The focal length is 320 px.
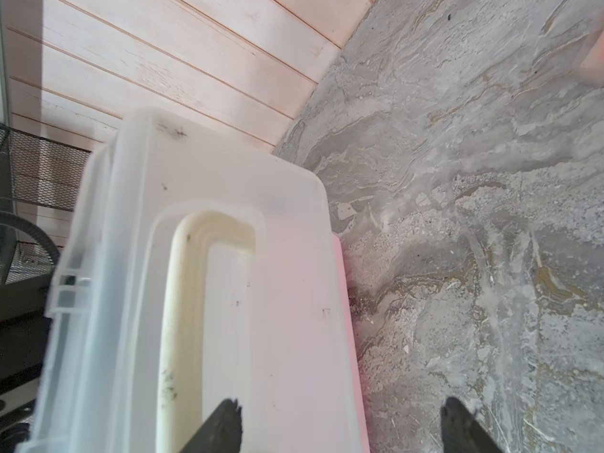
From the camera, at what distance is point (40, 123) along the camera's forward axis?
22.44 inches

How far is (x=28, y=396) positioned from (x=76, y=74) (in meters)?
0.467

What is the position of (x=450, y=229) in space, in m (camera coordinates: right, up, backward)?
(0.121, -0.002, -0.248)

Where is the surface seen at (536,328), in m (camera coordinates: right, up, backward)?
(0.146, -0.059, -0.183)

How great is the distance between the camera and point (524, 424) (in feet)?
0.585

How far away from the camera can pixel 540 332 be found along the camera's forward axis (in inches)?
7.08

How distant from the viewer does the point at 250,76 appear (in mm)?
518

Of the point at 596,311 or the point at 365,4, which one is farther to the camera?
the point at 365,4

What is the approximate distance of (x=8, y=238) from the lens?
2.165ft

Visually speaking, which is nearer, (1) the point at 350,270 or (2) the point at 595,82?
(2) the point at 595,82

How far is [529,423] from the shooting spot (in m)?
0.176

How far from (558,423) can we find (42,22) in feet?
2.147

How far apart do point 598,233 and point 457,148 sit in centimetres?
11.8

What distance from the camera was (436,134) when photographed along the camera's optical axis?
27.7 centimetres

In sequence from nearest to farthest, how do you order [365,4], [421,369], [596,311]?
[596,311]
[421,369]
[365,4]

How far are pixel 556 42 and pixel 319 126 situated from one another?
0.295 meters

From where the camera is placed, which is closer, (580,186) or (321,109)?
(580,186)

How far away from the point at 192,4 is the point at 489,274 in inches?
18.27

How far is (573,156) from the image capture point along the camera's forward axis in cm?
18.1

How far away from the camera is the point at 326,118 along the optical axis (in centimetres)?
44.7

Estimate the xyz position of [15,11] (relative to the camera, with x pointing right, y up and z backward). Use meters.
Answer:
(-0.347, 0.248, -0.440)

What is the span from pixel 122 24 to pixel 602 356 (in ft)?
1.927

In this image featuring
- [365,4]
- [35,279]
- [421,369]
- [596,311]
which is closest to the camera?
[596,311]
